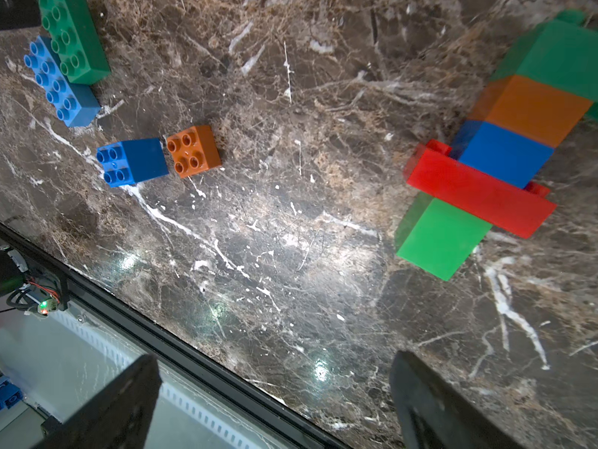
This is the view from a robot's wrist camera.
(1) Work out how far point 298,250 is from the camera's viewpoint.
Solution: Approx. 21.7 cm.
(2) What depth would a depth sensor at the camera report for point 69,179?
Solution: Approx. 27.3 cm.
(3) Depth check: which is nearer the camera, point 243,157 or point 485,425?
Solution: Point 485,425.
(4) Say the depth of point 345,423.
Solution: Approx. 27.0 cm.
